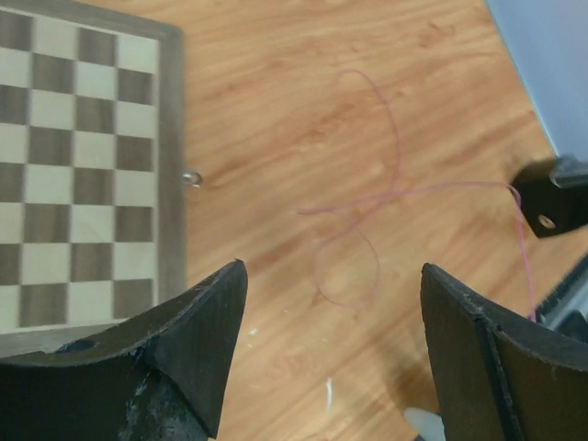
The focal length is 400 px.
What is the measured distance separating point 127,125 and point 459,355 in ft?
1.11

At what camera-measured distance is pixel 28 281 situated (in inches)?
12.28

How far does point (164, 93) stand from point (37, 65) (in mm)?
95

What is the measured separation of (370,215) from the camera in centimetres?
46.8

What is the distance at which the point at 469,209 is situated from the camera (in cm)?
53.2

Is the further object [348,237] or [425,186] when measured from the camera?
[425,186]

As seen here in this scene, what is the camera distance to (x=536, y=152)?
2.008 feet

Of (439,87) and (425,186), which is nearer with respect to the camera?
(425,186)

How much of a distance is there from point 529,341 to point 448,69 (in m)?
0.57

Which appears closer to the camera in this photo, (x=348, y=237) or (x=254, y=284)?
(x=254, y=284)

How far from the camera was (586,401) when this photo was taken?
0.05m

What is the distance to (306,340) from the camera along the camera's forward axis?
41.2cm

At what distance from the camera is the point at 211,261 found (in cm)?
39.0

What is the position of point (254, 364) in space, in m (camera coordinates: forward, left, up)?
(0.388, 0.037, -0.139)

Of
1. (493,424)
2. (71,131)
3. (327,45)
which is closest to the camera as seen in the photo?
(493,424)

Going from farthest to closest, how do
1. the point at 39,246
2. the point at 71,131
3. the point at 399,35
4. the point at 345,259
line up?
1. the point at 399,35
2. the point at 345,259
3. the point at 71,131
4. the point at 39,246

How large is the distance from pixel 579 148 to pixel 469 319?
0.77 meters

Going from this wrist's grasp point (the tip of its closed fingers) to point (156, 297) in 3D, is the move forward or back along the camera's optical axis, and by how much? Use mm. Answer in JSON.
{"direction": "forward", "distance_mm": 194}

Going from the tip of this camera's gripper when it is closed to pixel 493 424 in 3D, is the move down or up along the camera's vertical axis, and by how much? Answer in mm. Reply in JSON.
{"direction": "down", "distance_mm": 23}

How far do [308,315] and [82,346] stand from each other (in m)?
0.35

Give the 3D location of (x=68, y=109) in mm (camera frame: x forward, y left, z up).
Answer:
(342, 181, 90)

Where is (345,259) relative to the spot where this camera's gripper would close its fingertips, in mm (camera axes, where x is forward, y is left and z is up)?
(296, -45, -25)

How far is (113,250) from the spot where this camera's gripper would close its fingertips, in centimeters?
24.6

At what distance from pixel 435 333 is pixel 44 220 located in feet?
1.02

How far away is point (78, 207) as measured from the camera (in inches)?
13.09

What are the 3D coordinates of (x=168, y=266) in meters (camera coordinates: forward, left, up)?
(0.351, 0.105, -0.040)

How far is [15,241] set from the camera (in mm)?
313
